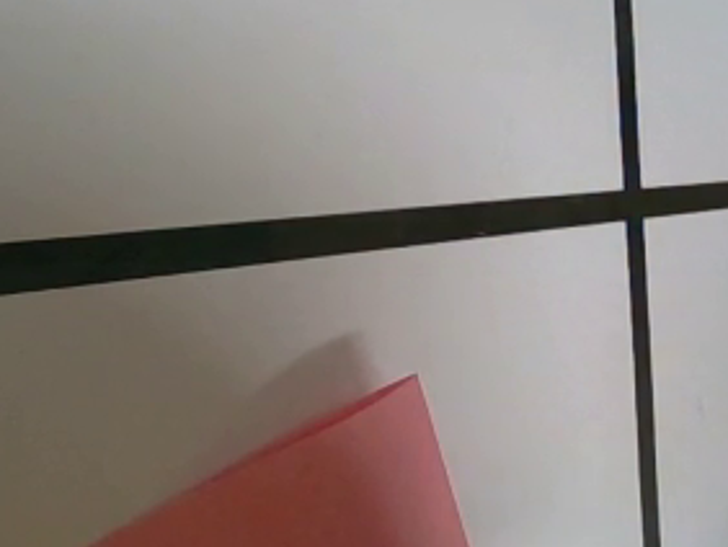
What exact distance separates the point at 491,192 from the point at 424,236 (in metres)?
0.01

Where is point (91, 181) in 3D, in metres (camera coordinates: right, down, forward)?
(-0.022, -0.007, 0.085)

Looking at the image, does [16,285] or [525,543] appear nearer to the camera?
[16,285]

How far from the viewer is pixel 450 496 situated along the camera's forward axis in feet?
0.36

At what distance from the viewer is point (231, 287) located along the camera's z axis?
9.4 cm

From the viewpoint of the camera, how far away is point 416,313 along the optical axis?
4.26 inches

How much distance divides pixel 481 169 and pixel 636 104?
31 millimetres

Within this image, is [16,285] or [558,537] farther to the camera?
[558,537]

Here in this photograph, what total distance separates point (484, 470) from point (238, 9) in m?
0.06

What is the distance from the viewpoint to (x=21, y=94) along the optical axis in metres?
0.08

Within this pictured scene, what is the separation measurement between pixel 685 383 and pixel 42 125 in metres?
0.10

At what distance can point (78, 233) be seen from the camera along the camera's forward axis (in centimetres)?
8.4

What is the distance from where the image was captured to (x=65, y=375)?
0.08 meters

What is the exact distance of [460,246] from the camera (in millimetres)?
112

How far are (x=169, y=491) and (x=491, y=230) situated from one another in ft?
0.15

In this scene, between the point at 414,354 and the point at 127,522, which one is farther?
the point at 414,354

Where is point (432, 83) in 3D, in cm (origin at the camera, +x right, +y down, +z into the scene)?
(0.7, -2.0, 10.9)

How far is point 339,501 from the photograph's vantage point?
10.1 cm

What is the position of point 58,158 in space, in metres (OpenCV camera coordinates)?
(-0.024, -0.009, 0.083)

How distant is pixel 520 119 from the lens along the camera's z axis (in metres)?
0.12
